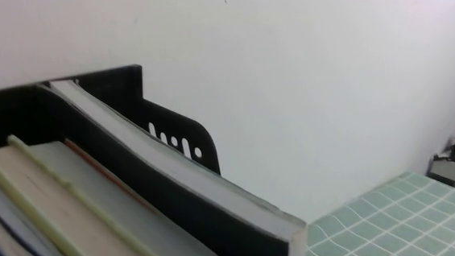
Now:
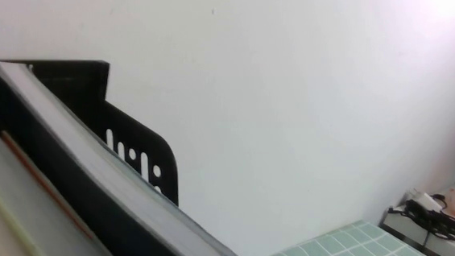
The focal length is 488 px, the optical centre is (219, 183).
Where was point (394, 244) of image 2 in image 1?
[442, 190]
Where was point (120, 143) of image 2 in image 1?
[162, 133]
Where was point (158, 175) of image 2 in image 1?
[199, 155]
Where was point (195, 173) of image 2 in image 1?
[234, 151]
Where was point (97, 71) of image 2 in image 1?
[131, 74]
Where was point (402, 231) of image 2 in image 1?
[449, 176]
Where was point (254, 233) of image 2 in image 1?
[299, 200]
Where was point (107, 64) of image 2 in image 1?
[139, 67]
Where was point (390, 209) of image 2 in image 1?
[436, 157]
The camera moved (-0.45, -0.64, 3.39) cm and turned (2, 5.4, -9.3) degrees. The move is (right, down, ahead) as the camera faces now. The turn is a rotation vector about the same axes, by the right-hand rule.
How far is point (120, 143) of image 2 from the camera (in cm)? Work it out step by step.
Same point in image 1: (162, 133)
Lens distortion: small
Corrected for the turn = (162, 133) rotated by (-2, -5.4, 9.3) degrees = (123, 137)
Parallax in y = 137 - 143 = -6 px, too small to triangulate
Estimated depth ≈ 31.0 cm
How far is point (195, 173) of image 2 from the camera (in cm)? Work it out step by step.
Same point in image 1: (234, 151)
Lens distortion: small
Corrected for the turn = (234, 151) rotated by (-2, -5.4, 9.3) degrees = (192, 167)
Parallax in y = 167 - 173 = -6 px, too small to triangulate
Estimated depth ≈ 44.7 cm
